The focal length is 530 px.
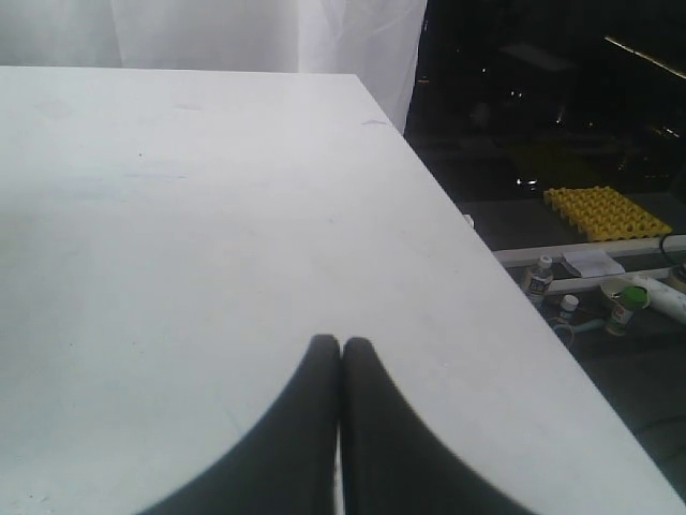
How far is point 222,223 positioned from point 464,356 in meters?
0.218

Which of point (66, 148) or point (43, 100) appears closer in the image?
point (66, 148)

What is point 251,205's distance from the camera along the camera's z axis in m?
0.460

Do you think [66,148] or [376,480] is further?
[66,148]

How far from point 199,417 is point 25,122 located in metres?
0.405

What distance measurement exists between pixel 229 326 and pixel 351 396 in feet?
0.867

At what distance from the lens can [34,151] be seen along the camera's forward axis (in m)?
0.491

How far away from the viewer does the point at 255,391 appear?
11.98 inches

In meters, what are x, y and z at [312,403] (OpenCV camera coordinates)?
(-0.005, 0.027, 0.086)

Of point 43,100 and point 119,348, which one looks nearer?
point 119,348

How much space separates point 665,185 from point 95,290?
282.4cm

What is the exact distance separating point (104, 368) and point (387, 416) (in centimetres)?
26.9

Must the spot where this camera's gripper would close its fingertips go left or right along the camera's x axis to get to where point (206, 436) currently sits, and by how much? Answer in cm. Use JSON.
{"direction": "left", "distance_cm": 7.0}

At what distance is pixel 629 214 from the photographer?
2.157 m

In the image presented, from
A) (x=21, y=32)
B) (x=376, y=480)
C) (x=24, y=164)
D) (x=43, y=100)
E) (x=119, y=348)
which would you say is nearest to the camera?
(x=376, y=480)

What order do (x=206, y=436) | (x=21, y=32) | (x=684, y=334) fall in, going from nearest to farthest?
1. (x=206, y=436)
2. (x=21, y=32)
3. (x=684, y=334)

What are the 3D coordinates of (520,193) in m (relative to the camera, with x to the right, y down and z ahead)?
(0.772, -0.179, 2.287)

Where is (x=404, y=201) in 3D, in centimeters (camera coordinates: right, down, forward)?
(5.9, -3.2, 49.5)

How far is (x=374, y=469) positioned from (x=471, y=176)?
2385 mm

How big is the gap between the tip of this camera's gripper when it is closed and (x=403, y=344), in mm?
231

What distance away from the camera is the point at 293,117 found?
0.621 m

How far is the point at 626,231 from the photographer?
6.703 ft

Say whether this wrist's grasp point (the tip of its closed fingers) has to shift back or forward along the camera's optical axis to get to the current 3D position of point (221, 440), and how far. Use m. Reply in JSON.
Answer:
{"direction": "forward", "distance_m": 0.157}

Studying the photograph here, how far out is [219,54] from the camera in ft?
2.531

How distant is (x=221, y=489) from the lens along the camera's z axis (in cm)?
6.2

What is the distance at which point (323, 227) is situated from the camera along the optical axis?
0.443 meters

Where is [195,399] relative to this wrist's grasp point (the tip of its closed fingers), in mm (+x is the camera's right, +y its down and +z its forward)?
(-81, 59, 175)
